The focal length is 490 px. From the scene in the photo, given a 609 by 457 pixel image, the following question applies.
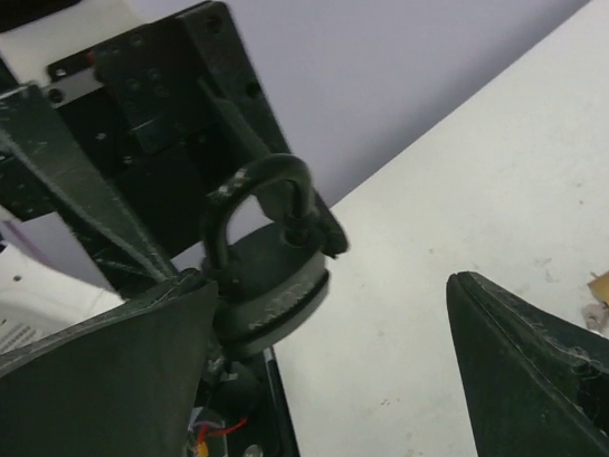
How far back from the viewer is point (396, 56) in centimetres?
73.7

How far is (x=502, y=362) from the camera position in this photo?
4.03 inches

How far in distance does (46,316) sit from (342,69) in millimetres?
511

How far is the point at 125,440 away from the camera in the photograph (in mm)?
95

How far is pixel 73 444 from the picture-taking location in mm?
77

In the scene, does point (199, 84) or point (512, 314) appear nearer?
point (512, 314)

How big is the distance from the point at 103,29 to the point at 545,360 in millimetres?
214

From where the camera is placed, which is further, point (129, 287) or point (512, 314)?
point (129, 287)

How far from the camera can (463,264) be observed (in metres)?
0.546

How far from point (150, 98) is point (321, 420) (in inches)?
16.55

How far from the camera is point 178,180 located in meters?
0.236

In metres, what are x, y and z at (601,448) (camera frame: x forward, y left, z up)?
(0.064, -0.041, -0.030)

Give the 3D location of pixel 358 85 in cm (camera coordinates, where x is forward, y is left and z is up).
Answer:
(74.8, -8.4, 22.3)

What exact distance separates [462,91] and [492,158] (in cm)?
20.8

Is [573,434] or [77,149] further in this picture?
[77,149]

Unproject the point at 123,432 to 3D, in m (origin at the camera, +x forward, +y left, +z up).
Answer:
(0.095, 0.034, -0.039)

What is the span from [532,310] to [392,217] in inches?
22.93

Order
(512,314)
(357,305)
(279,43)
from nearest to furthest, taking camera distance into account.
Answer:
(512,314), (357,305), (279,43)

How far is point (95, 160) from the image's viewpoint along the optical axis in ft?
0.736

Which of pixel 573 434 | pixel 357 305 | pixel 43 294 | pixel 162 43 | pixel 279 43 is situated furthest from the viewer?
pixel 279 43

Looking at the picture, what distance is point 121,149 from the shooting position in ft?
0.750

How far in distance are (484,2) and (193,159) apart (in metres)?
0.668

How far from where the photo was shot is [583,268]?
44.7 cm
